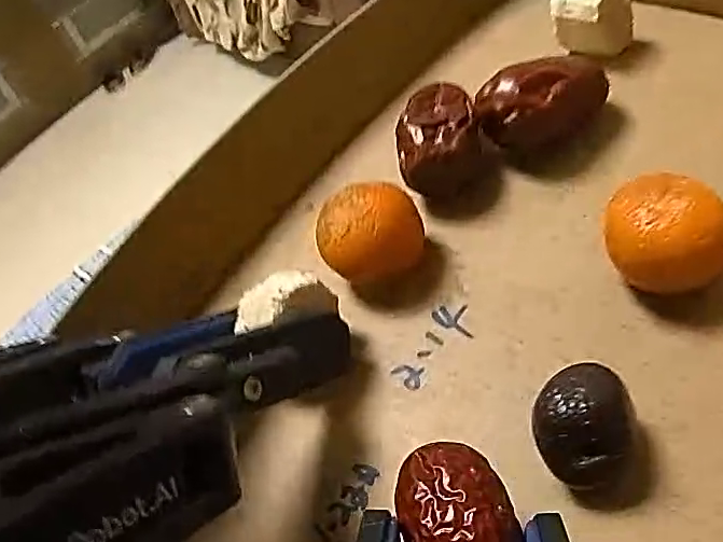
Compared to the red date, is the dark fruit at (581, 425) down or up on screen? up
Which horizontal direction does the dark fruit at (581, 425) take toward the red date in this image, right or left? left
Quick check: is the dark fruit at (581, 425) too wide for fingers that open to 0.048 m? no
